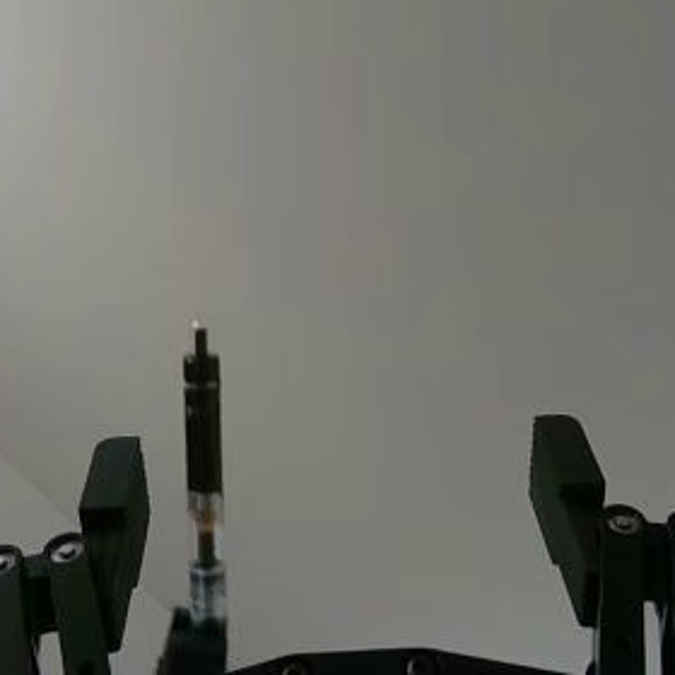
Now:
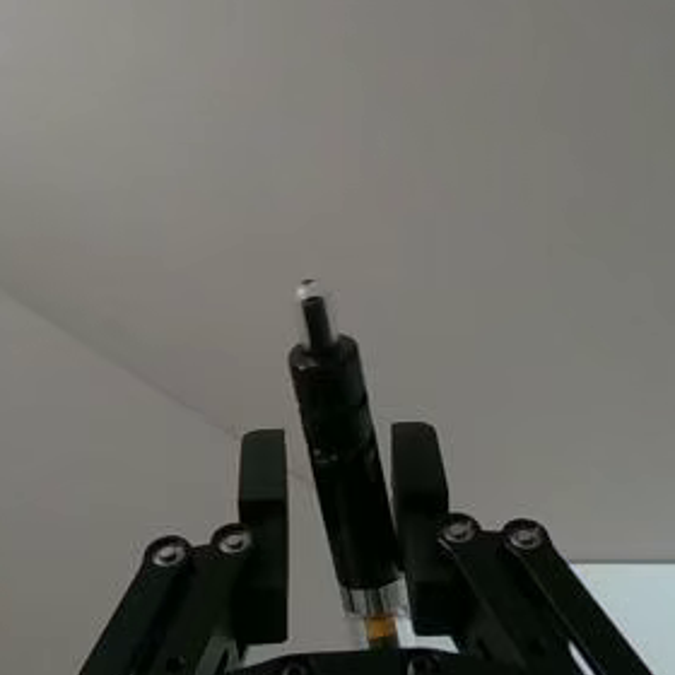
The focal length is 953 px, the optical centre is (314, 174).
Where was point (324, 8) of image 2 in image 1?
[259, 212]
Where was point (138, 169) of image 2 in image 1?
[113, 323]
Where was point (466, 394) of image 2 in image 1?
[351, 549]
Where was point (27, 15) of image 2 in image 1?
[53, 193]
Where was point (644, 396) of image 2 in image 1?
[483, 552]
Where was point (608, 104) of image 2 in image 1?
[436, 298]
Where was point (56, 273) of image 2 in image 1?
[26, 415]
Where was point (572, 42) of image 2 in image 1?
[412, 252]
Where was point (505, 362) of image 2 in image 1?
[380, 517]
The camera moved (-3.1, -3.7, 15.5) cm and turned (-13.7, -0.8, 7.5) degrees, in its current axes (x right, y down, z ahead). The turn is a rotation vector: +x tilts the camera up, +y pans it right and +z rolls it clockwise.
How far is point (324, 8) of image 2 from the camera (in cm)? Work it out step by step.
In image 1: (259, 212)
Lens distortion: small
With the camera's turn undone = (259, 212) rotated by (13.7, 0.8, -7.5) degrees = (262, -12)
Parallax in x = 262 - 324 = -62 px
Pixels from centre = 262 - 314 = -52 px
Depth = (focal length * move right - pixels from centre * move ahead) / parallax = (953 * (-3.1) - (-52) * 15.5) / (-62) = (-2954.3 - (-806)) / (-62) = -2148.3 / (-62) = 34.7 cm
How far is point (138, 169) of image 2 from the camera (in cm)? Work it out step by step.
In image 1: (113, 323)
Lens distortion: small
With the camera's turn undone = (113, 323) rotated by (13.7, 0.8, -7.5) degrees = (135, 118)
Parallax in y = 118 - 169 = -51 px
Pixels from centre = 118 - 174 = -56 px
Depth = (focal length * move down - pixels from centre * move ahead) / parallax = (953 * (-3.7) - (-56) * 15.5) / (-51) = (-3526.1 - (-868)) / (-51) = -2658.1 / (-51) = 52.1 cm
